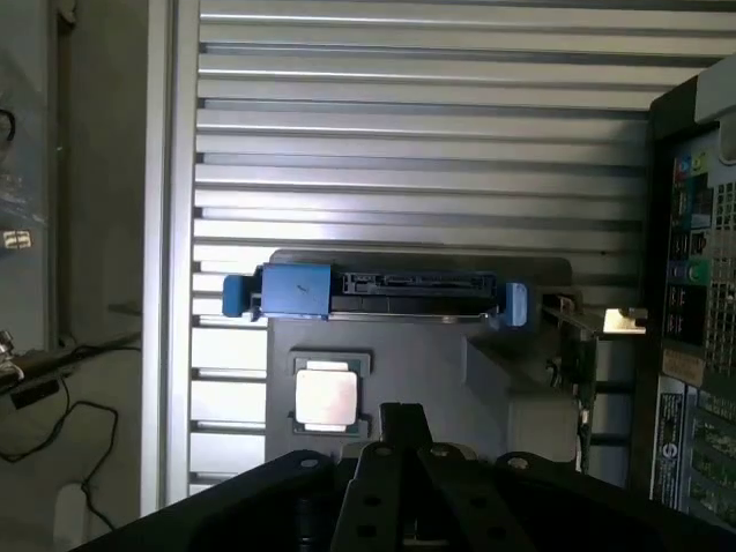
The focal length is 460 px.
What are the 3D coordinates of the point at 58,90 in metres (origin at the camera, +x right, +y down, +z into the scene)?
(-0.759, -0.455, 1.105)

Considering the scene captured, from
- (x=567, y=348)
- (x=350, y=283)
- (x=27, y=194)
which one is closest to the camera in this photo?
(x=350, y=283)

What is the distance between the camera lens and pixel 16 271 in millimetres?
1063

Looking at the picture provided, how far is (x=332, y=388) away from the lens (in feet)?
1.03

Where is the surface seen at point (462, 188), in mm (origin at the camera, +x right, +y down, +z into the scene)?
(69, -64, 333)

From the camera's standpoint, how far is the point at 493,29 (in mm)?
330

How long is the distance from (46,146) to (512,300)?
1.23 metres

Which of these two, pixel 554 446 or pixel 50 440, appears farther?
pixel 50 440

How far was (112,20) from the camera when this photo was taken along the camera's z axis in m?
1.14

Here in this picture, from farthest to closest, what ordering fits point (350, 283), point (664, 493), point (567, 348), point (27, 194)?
point (27, 194)
point (664, 493)
point (567, 348)
point (350, 283)

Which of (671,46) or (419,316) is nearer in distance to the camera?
(419,316)

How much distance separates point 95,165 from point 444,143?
1114mm

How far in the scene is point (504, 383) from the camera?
0.21 metres

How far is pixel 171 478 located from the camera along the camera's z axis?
34.1 cm

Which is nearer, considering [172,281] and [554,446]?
[554,446]

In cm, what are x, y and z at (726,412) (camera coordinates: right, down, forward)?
(22.1, 8.5, 27.7)

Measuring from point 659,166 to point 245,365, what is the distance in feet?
1.07

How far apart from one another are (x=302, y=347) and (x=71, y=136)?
45.16 inches

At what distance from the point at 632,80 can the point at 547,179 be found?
94mm

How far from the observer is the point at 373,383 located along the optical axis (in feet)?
1.07

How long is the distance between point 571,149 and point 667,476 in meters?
0.24

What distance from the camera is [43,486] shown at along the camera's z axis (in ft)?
3.99

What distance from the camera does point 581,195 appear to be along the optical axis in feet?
1.09
